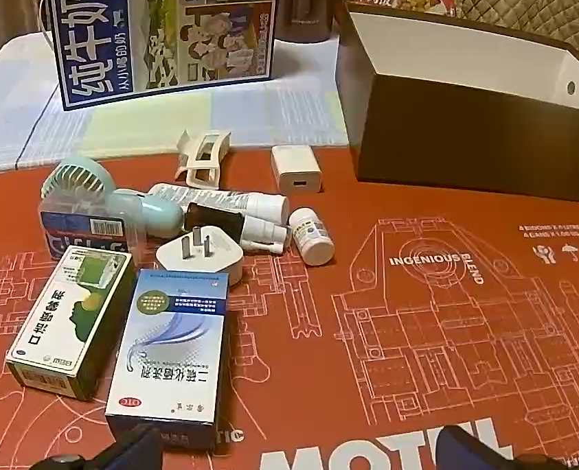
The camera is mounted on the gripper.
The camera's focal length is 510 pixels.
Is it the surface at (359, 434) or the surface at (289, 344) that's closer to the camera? The surface at (359, 434)
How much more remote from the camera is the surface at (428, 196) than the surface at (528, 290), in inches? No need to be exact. 4 in
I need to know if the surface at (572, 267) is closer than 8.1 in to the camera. No
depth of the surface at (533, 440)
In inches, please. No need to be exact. 12 in
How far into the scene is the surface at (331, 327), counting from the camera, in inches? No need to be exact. 15 in
